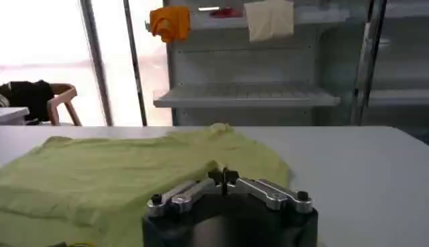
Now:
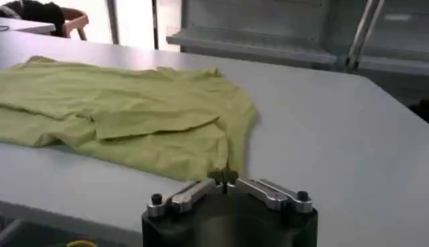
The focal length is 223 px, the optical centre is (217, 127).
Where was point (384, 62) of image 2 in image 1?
[394, 96]
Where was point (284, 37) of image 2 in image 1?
[278, 83]
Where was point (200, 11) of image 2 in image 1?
[188, 69]
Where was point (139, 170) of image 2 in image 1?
out of view
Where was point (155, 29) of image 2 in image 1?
[139, 93]
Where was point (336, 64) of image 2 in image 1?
[341, 105]
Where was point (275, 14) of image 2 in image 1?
[265, 62]
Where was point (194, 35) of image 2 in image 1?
[184, 94]
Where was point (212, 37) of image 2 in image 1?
[203, 94]
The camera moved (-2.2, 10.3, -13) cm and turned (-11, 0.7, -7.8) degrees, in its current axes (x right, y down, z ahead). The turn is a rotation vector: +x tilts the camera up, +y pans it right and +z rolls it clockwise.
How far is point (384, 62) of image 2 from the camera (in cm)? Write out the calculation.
Same point in image 1: (394, 96)
Lens distortion: small
Corrected for the turn = (394, 96) rotated by (11, -0.7, 7.8) degrees = (401, 77)
Parallax in x = 401 - 384 = 17 px
Pixels from centre = 401 - 217 = 184 px
Depth = (focal length * move right - pixels from centre * move ahead) / parallax = (223 * (-2.2) - 184 * (-13)) / 17 = (-490.6 - (-2392)) / 17 = 1901.4 / 17 = 111.8 cm
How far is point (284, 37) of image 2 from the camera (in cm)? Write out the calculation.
Same point in image 1: (278, 83)
Lens distortion: small
Corrected for the turn = (278, 83) rotated by (11, -0.7, 7.8) degrees = (287, 46)
Parallax in y = 46 - 37 = 9 px, too small to triangulate
Estimated depth: about 139.7 cm
